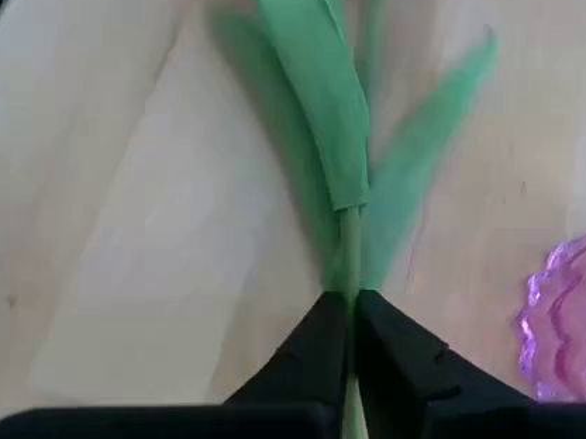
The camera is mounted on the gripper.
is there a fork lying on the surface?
no, no fork in view
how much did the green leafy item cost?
Can't tell the price from the photo.
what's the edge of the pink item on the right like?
scalloped and shiny
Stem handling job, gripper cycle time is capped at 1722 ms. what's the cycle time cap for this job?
1722 ms
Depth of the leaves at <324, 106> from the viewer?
12.0 cm from the camera.
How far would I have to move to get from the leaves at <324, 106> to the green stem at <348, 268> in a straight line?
I'd say 4.3 cm.
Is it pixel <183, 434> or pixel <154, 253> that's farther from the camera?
That would be pixel <154, 253>.
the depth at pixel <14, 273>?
Around 11.3 cm.
